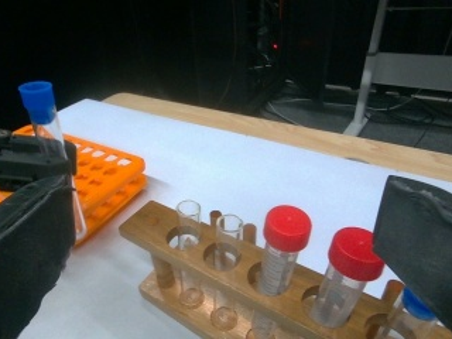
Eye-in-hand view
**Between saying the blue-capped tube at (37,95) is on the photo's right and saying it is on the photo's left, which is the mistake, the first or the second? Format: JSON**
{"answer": "the first"}

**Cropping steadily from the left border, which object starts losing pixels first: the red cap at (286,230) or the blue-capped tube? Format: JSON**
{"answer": "the blue-capped tube"}

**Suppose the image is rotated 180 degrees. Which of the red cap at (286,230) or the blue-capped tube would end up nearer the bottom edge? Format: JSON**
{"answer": "the blue-capped tube"}

